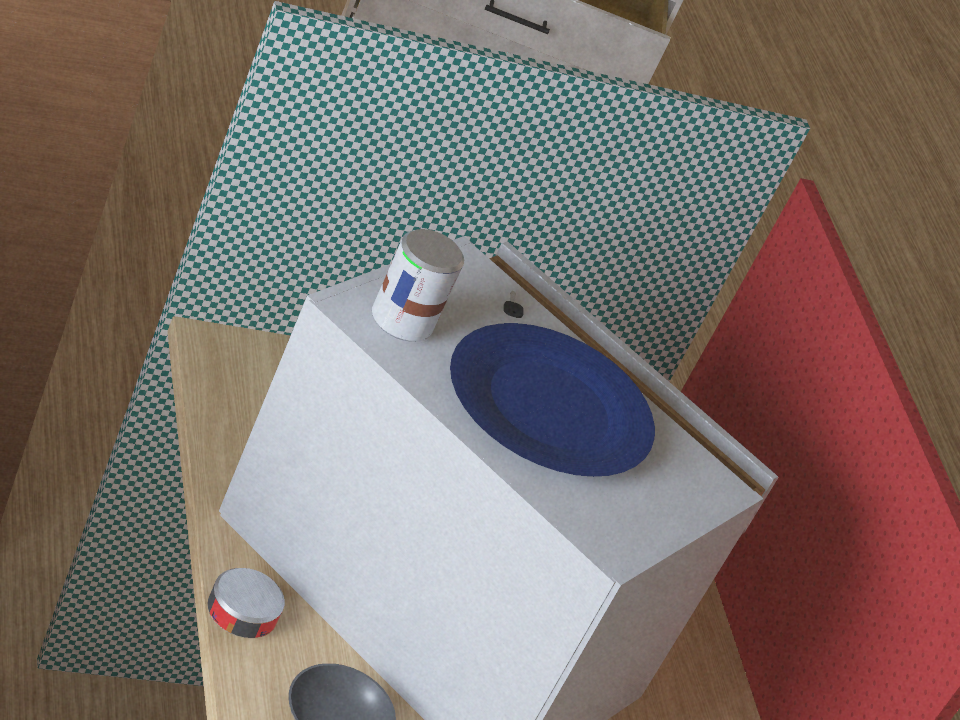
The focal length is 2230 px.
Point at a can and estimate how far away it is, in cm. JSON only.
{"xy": [245, 603], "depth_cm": 256.0}
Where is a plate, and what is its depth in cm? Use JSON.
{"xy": [552, 399], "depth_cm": 251.6}
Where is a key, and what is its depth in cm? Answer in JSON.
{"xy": [513, 307], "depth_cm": 262.3}
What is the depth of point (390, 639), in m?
2.57
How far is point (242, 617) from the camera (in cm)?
254.5
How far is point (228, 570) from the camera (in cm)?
259.2
